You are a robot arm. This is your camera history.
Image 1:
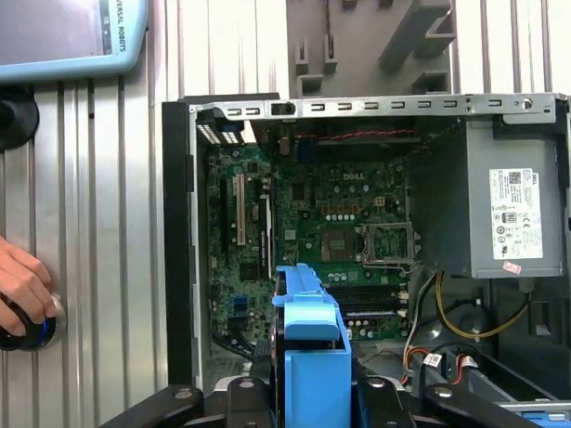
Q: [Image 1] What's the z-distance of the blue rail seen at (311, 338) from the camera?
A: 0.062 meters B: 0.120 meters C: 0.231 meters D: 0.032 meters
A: B
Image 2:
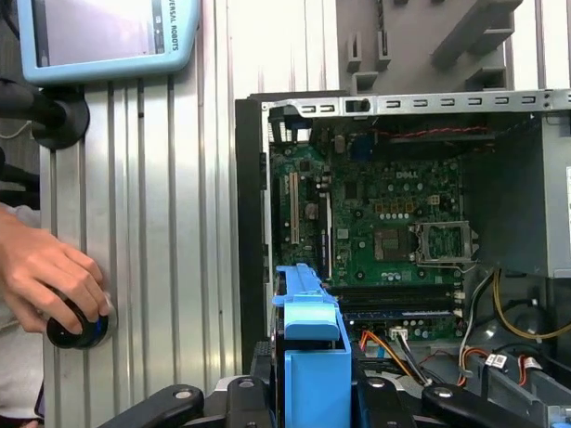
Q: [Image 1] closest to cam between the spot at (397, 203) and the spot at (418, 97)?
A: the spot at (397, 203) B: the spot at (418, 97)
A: B
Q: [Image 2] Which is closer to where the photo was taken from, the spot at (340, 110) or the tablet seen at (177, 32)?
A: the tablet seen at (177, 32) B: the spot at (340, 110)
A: B
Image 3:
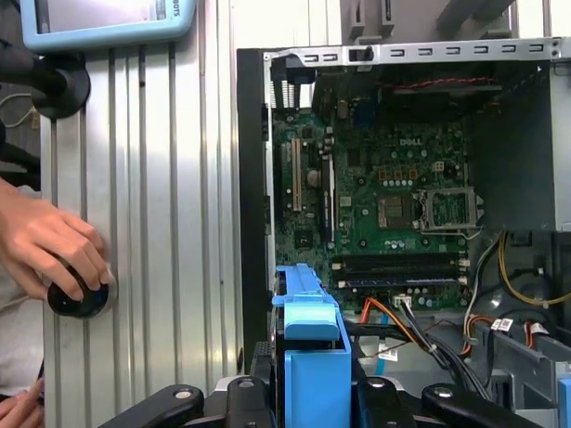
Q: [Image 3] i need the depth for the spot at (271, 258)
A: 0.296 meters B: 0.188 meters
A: A
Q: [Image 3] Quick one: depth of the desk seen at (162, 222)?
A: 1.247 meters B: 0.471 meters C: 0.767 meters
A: B
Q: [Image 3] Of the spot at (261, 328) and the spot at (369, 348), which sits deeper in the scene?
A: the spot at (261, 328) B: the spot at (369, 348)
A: B
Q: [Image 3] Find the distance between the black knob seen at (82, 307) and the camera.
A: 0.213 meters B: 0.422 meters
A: B
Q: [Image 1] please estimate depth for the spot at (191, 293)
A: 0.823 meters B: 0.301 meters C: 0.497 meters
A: B
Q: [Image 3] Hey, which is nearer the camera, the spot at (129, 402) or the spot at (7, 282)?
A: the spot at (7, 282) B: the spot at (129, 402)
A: B
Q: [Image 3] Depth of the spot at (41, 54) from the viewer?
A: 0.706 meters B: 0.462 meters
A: B
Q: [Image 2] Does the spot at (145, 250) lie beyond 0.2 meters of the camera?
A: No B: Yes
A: B
